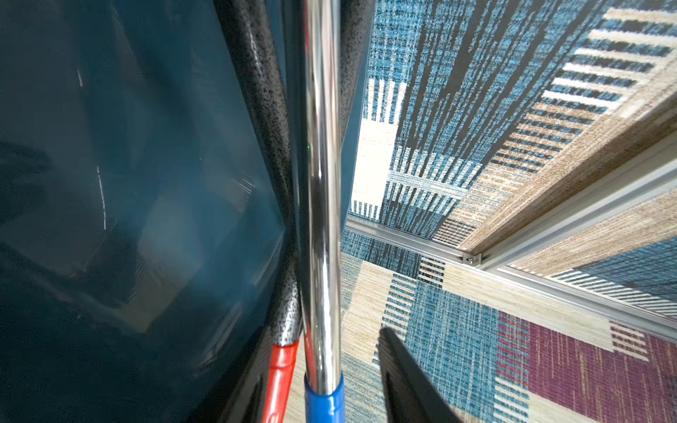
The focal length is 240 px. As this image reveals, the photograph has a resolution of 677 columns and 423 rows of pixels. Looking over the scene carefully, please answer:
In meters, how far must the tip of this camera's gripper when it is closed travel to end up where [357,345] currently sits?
0.540

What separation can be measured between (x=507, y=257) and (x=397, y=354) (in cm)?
53.4

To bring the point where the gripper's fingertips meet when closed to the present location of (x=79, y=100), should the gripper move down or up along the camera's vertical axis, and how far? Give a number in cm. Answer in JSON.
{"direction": "up", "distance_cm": 8.9}

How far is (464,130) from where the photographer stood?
13.11 inches

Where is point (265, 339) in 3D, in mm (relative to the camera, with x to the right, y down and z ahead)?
(-23, 46, 87)

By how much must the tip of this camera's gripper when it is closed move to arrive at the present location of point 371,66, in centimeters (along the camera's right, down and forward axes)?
(5.6, -21.8, 21.0)

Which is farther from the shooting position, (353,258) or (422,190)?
(353,258)

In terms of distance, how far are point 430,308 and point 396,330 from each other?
0.100 metres

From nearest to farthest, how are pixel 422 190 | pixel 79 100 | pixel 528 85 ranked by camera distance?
pixel 79 100 < pixel 528 85 < pixel 422 190

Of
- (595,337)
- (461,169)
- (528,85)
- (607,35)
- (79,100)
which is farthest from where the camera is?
(595,337)

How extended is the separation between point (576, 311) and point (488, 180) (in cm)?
43.9

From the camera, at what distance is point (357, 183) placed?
54.6 centimetres

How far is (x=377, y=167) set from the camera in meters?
0.471

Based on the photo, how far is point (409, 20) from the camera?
249mm

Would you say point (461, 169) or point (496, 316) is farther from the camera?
point (496, 316)

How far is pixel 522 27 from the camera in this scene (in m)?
0.221

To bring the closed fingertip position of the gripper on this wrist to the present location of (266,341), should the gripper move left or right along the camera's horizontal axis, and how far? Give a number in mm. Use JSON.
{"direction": "left", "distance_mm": 23}

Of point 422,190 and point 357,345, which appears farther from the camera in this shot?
point 357,345

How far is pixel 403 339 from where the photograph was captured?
56.0 centimetres

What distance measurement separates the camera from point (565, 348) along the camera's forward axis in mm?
521

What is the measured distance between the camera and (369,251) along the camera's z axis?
662 mm

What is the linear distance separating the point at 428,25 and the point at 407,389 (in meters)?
0.299

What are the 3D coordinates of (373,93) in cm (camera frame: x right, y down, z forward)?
(6.6, -15.0, 33.8)

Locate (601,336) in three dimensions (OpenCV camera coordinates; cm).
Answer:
(60.5, 27.1, 52.2)

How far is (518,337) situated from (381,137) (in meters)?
0.540

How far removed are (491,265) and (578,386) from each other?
27.2 centimetres

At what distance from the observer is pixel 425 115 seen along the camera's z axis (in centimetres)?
33.5
